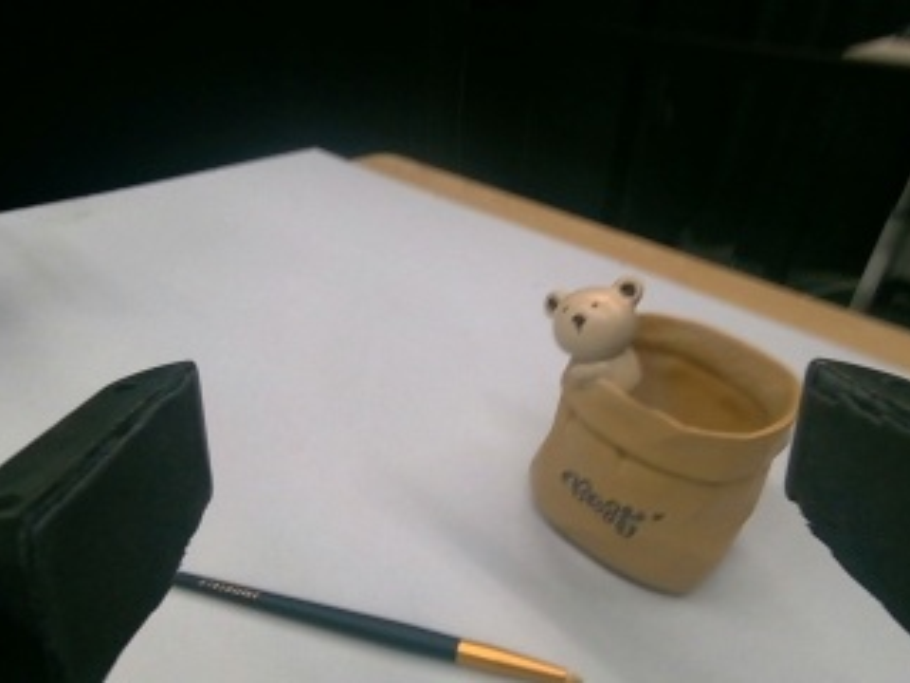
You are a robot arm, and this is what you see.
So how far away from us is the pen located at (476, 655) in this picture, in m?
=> 0.199
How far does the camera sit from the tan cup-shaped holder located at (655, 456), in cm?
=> 19.8
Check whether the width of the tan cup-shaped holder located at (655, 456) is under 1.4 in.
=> No
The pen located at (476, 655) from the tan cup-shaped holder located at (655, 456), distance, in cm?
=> 8.6
